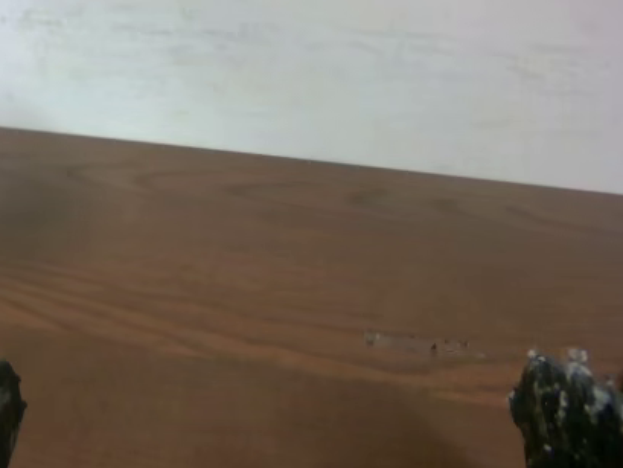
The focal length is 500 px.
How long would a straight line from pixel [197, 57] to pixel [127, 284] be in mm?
317 millimetres.

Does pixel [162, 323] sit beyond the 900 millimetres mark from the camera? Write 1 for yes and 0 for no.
0

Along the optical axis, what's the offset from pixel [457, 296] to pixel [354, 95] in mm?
169 millimetres.

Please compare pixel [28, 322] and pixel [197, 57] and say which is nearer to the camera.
Pixel [28, 322].

